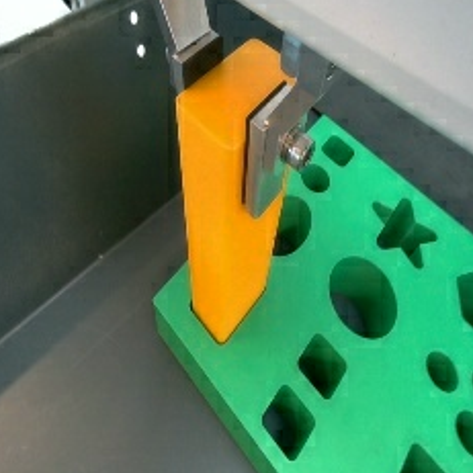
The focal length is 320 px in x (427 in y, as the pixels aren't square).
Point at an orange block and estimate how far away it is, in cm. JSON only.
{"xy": [228, 248], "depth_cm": 15.2}
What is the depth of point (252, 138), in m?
0.115
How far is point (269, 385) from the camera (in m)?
0.210
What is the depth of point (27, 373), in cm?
25.0
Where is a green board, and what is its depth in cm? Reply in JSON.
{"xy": [357, 367], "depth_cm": 21.8}
